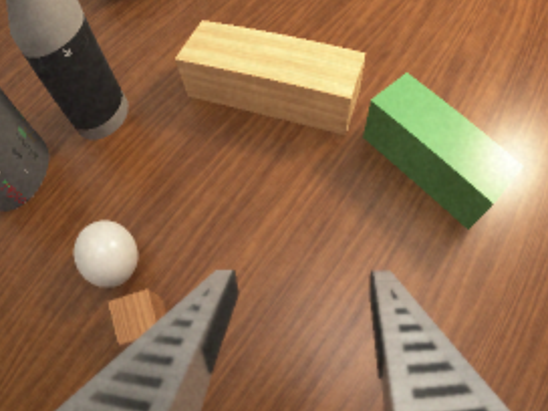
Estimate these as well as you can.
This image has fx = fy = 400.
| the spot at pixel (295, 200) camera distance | 27.7 cm |
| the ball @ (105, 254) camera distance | 22.8 cm |
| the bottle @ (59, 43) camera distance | 22.1 cm |
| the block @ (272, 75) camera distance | 26.8 cm |
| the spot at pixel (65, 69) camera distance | 23.9 cm |
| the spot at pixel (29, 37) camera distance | 20.6 cm |
